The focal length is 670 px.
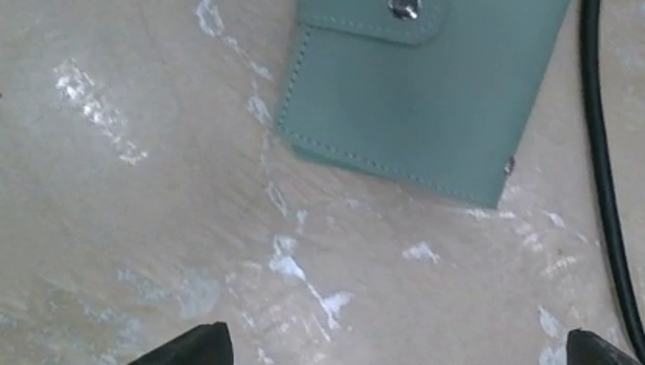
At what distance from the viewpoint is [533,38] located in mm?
206

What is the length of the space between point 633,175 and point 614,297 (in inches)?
1.93

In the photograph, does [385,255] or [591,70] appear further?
[385,255]

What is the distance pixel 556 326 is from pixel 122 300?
0.535 ft

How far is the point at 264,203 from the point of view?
0.24m

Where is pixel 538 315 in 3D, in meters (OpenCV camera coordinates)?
(0.083, 0.051, 0.248)

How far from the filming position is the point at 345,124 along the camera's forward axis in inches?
8.41

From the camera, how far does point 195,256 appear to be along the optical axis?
0.25 m

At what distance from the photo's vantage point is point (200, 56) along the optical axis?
229 mm

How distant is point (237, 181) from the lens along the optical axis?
24.0cm

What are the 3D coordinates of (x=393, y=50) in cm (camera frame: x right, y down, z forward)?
(2.2, -4.0, 20.7)

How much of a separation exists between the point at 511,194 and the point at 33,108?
0.535 ft

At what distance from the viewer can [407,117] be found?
21.2 centimetres

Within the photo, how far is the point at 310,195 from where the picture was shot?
239 millimetres

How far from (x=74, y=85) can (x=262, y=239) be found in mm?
78

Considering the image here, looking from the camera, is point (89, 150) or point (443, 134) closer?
point (443, 134)

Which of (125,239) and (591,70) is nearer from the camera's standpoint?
(591,70)
